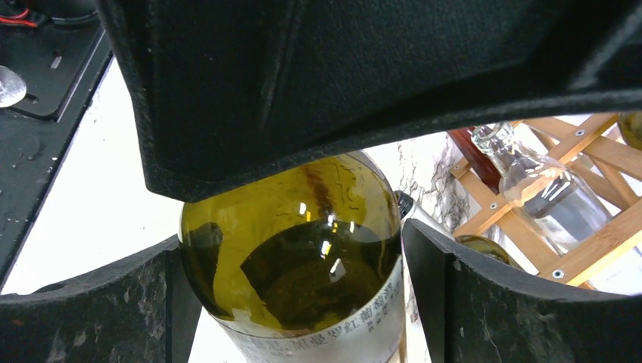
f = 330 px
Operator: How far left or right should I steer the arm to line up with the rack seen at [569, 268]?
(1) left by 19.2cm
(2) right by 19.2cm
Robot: (2) right by 19.2cm
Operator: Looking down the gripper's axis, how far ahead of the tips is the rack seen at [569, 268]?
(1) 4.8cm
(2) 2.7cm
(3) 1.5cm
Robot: (2) 2.7cm
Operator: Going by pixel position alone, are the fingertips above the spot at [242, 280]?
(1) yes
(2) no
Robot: (1) yes
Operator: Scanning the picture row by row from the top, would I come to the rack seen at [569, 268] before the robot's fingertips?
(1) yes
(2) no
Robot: (2) no
